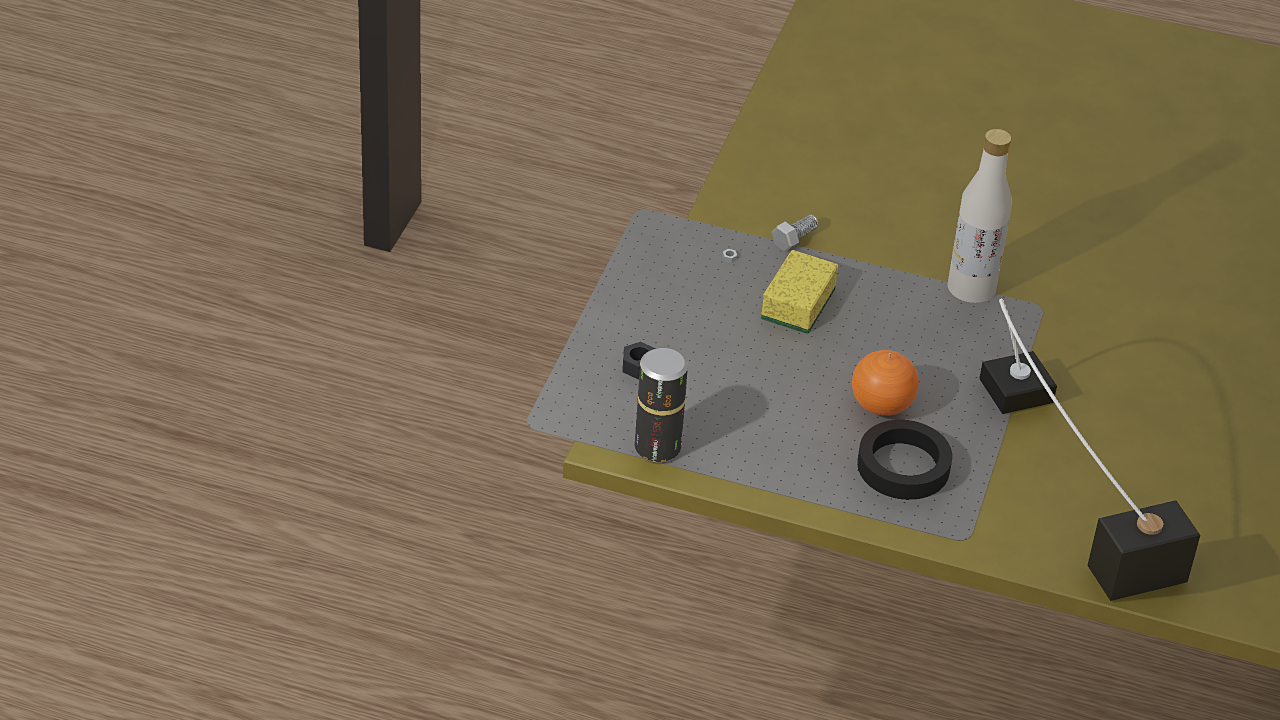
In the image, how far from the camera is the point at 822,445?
3.071 m

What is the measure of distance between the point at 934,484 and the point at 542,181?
190.4 cm

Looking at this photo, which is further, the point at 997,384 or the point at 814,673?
the point at 814,673

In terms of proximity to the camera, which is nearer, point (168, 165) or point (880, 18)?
point (880, 18)

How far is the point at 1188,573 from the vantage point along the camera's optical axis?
292.8 cm

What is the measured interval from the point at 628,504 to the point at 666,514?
2.45 inches

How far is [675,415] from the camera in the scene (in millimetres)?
2989

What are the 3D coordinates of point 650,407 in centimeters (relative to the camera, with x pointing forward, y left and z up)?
(297.8, -1.2, -5.3)

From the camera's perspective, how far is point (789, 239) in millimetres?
3305

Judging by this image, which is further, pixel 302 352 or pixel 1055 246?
pixel 302 352

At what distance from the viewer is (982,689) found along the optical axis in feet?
12.979

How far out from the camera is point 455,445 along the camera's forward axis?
4279 millimetres

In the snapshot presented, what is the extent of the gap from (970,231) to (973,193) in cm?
5.0

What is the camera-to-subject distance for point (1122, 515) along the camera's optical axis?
2902 millimetres

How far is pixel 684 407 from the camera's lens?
3004 mm

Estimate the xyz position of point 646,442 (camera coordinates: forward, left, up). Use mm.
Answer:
(3016, -7, -93)

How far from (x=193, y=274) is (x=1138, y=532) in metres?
2.137
